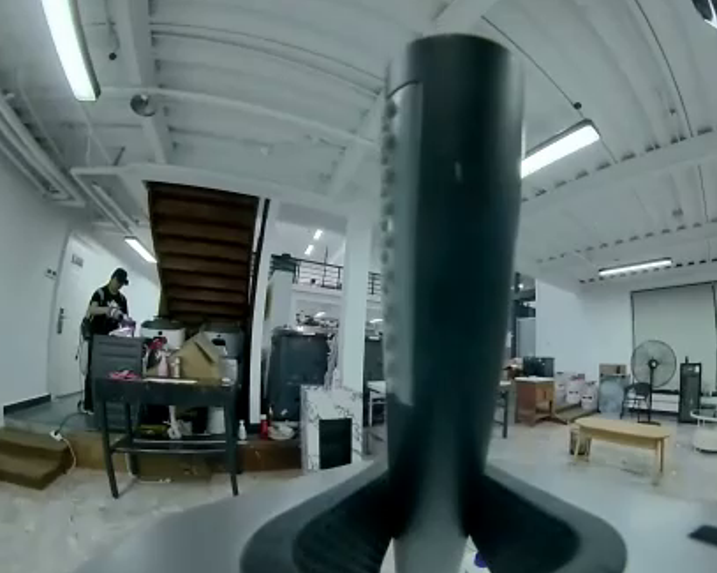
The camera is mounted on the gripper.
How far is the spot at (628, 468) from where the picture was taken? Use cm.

about 131.0 cm

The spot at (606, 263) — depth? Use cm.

about 345.1 cm

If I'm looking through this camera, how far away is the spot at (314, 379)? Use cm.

about 261.2 cm

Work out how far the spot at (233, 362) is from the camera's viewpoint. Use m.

about 2.749 m

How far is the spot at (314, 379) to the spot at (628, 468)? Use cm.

about 334.1 cm

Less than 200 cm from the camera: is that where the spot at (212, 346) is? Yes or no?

no

